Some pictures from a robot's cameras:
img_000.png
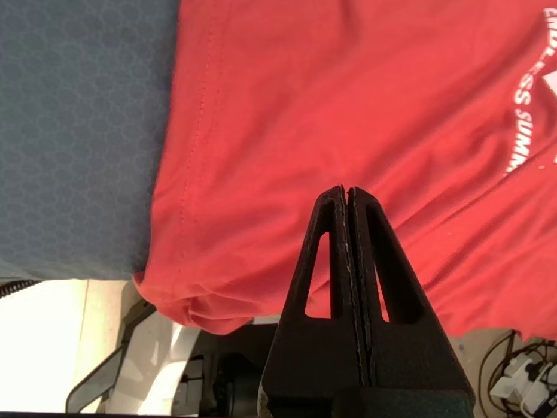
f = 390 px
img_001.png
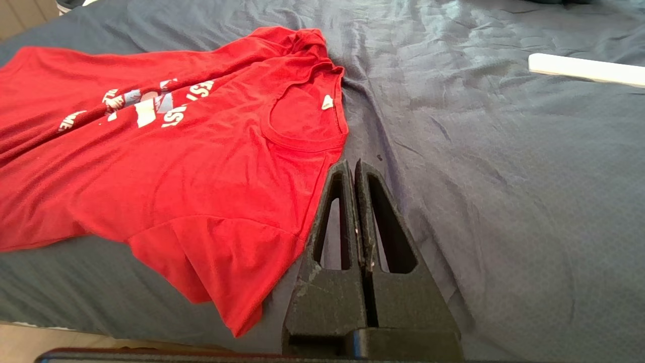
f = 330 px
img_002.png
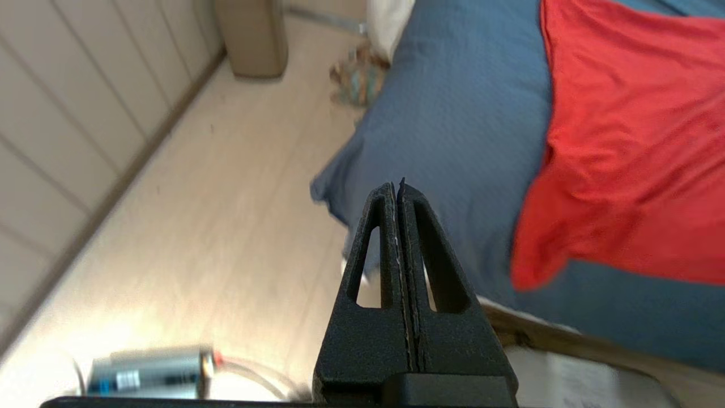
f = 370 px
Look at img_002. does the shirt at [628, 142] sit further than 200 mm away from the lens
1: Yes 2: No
1
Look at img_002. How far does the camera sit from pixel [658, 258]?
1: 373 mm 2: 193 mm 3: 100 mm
1
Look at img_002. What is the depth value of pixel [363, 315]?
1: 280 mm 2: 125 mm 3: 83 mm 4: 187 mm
3
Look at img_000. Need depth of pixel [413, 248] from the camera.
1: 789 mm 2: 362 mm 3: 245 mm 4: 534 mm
3
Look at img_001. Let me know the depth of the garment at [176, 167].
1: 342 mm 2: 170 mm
1
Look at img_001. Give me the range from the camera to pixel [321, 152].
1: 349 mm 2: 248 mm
1
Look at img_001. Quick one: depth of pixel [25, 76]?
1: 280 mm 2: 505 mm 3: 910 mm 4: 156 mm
2
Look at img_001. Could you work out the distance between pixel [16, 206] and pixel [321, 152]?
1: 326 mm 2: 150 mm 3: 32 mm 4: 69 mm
1
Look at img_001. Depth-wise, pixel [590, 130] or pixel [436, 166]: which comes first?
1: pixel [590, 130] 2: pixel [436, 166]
2
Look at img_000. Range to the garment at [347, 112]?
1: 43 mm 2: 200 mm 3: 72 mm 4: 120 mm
2
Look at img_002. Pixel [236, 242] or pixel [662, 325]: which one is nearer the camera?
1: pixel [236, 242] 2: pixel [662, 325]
2
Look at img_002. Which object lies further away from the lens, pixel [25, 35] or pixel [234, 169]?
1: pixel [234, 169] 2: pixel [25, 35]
1
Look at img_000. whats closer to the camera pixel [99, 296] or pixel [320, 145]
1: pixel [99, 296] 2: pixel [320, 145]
2
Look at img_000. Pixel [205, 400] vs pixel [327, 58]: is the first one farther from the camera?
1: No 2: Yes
2
